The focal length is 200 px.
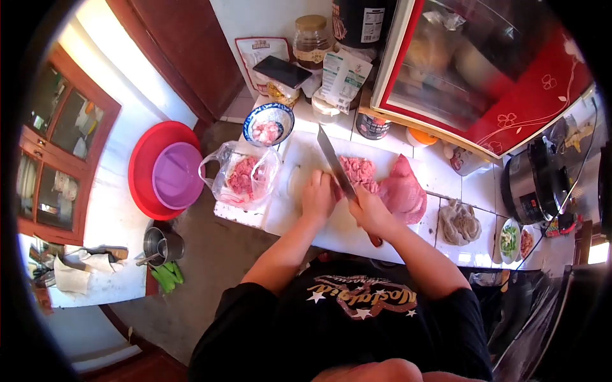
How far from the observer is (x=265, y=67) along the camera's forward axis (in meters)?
0.51

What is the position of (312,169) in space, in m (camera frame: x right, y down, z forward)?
(-0.010, -0.059, 0.516)

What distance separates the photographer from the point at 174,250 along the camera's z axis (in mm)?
1311

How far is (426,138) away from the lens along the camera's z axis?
501 mm

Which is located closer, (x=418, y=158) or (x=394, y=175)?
(x=394, y=175)

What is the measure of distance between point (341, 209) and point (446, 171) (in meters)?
0.38

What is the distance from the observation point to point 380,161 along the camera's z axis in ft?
1.69

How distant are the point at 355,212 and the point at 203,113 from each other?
5.364 feet

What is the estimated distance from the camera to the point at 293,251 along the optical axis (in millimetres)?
396

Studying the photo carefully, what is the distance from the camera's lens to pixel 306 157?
20.77 inches

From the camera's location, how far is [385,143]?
1.819 ft

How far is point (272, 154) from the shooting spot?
47.7 centimetres

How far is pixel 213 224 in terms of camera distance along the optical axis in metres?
1.29

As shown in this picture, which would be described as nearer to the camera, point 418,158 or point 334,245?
point 334,245

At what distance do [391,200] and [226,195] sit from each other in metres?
0.44

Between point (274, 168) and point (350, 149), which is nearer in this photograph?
point (274, 168)

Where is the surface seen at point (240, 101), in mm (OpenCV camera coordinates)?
(-760, -905, 1720)

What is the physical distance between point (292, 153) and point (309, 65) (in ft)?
0.81

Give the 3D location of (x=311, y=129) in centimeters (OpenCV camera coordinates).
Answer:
(-1.4, -18.6, 56.6)

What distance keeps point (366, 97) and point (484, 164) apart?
0.43m

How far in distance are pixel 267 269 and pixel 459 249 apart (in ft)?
1.84
